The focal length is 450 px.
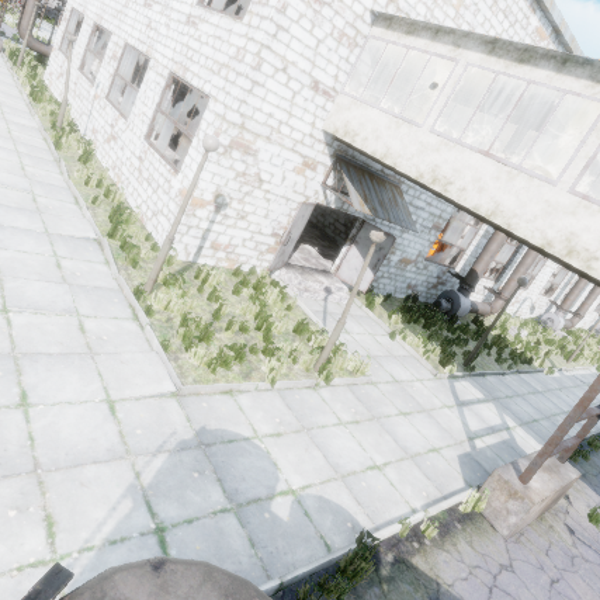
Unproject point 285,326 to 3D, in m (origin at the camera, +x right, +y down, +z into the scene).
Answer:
(-0.29, 0.58, 10.42)

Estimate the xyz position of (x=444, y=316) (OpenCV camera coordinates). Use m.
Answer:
(5.61, 0.62, 17.12)

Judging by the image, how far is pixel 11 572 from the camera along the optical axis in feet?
14.1

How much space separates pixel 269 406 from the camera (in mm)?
8022

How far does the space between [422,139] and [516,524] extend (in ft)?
24.4

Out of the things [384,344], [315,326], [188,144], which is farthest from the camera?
[188,144]

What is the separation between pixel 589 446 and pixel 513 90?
1075 centimetres

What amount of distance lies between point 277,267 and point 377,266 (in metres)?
3.65

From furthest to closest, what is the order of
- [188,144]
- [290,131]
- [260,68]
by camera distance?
1. [188,144]
2. [290,131]
3. [260,68]

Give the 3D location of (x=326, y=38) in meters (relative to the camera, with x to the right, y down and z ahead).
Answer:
(0.64, -6.19, 10.14)

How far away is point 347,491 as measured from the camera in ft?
23.3

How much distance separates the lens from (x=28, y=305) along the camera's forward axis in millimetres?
7362

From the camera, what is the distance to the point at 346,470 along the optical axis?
752 centimetres

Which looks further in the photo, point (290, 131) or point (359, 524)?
point (290, 131)

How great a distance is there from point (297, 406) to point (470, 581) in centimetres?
368

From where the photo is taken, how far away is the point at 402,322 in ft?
51.2

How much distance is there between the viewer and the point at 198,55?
1133 centimetres

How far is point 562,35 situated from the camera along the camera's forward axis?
14.3 meters

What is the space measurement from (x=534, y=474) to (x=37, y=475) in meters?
7.55

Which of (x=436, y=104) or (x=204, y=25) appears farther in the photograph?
(x=204, y=25)

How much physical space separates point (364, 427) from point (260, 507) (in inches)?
128

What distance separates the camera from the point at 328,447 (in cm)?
780

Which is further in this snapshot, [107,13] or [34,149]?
[107,13]
